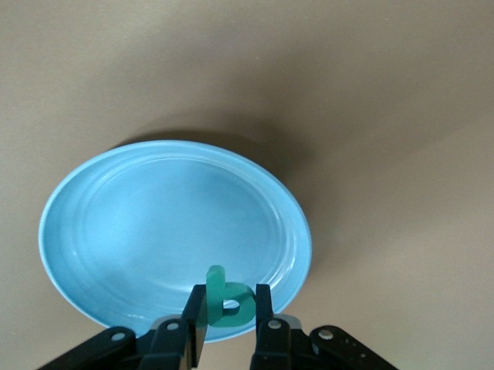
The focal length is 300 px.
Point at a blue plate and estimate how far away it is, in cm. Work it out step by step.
Pixel: (136, 225)
Edges: (41, 255), (302, 211)
Size in the image = sqrt((302 - 41)^2 + (255 - 211)^2) = 265 px
Physical size: about 18.6 cm
Distance from the camera = focal length * physical size / size in the image = 300 * 18.6 / 265 = 21.1 cm
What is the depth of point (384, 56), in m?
0.186
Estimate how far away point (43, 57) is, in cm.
17.3
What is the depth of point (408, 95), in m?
0.199
